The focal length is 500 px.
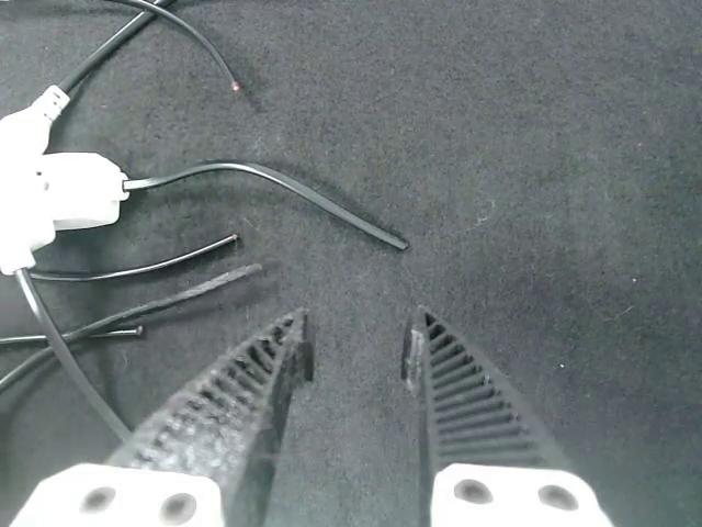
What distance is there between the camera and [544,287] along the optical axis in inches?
7.56

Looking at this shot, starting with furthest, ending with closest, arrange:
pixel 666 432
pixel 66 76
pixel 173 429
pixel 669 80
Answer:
pixel 66 76 > pixel 669 80 > pixel 666 432 > pixel 173 429

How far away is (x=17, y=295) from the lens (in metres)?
0.222

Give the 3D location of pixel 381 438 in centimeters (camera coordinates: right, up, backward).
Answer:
(1.4, -6.9, -18.9)

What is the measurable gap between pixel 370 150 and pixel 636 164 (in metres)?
0.105

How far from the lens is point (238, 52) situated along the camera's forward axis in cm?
23.1

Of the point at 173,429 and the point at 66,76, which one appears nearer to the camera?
the point at 173,429

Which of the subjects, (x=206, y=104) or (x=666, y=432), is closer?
(x=666, y=432)

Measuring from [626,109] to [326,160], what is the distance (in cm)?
12.3

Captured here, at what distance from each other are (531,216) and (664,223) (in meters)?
0.048

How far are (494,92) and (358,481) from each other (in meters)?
0.165

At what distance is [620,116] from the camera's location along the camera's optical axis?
0.659 feet

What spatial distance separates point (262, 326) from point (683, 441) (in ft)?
0.526

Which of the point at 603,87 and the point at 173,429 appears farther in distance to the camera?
the point at 603,87

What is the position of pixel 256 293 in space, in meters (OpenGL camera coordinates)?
(-0.037, -0.016, -0.207)

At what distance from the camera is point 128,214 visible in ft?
0.729

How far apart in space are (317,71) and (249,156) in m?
0.049

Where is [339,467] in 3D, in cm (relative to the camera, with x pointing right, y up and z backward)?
(-0.2, -8.0, -19.0)

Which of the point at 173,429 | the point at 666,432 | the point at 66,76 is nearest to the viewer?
the point at 173,429

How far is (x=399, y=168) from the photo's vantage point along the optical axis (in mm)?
209

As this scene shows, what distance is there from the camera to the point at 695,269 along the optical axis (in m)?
0.186

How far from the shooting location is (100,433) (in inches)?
8.05

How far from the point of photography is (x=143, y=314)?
0.696 ft
